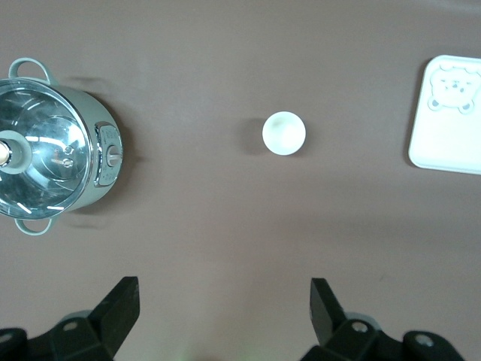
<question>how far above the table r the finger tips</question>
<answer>46.4 centimetres</answer>
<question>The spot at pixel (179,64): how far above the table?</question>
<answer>0.0 centimetres</answer>
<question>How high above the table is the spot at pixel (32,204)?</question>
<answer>10.8 centimetres</answer>
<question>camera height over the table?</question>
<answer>61.7 centimetres</answer>
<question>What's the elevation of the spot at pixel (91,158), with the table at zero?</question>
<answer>13.5 centimetres</answer>
